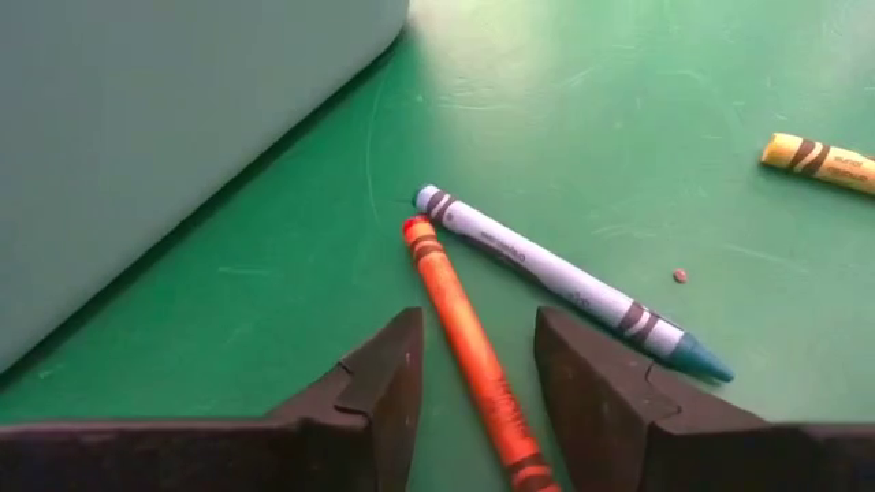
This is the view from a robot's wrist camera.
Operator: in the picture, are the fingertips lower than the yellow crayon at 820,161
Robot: yes
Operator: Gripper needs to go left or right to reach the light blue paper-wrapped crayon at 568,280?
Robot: right
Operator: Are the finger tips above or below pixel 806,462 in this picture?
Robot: above
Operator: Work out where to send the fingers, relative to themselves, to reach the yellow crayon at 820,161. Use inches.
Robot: 3.3 to the right, 1.5 up, 0.5 forward
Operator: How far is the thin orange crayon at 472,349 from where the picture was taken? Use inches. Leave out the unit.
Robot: 4.0
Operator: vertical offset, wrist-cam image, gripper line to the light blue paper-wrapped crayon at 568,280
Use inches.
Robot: 0.5 up
